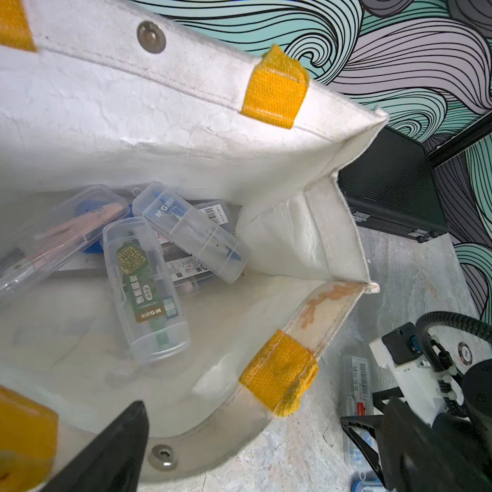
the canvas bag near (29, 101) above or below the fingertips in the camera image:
above
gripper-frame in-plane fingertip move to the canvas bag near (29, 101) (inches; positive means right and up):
(-4.6, 3.5)
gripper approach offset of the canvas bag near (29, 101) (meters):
0.092
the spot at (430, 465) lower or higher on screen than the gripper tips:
lower
